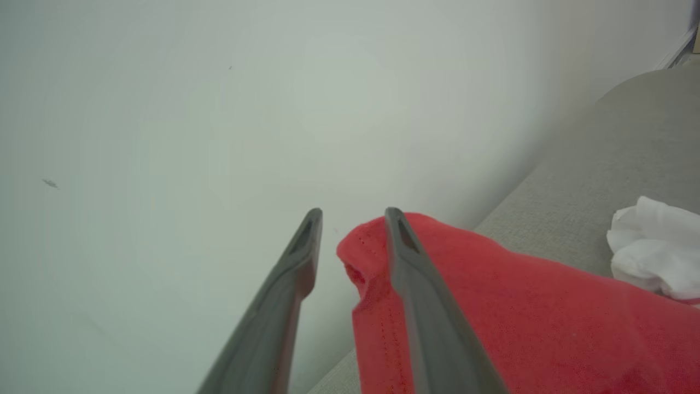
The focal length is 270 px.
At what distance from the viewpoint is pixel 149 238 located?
25.7 centimetres

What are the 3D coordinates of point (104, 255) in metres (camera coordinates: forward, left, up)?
(0.242, 0.237, -0.046)

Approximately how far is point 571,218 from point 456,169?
23.0 centimetres

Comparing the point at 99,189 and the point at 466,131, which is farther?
the point at 466,131

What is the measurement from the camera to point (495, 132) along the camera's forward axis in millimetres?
465

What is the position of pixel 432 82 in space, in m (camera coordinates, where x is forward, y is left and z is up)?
(0.361, -0.113, 0.173)

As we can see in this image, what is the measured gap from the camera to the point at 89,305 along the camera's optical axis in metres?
0.248

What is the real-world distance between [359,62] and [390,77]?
1.86 inches

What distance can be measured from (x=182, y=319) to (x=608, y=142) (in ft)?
1.738

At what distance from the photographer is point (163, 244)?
26.6 centimetres

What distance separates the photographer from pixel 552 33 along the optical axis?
0.448 m

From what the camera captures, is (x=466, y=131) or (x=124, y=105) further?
(x=466, y=131)

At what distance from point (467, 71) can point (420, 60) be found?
0.093 metres

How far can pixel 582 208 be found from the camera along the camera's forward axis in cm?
23.7

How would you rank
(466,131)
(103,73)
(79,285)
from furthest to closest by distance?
(466,131)
(79,285)
(103,73)

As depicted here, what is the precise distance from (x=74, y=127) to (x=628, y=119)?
567 mm

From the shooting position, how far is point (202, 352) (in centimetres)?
32.8

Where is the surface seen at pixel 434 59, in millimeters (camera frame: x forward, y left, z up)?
(349, -112, 199)

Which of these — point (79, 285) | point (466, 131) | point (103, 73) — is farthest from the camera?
point (466, 131)

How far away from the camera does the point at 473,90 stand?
1.320 feet

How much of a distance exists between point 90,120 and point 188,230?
12.5cm

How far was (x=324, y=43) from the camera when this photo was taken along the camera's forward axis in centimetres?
27.5

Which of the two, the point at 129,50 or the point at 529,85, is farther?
the point at 529,85
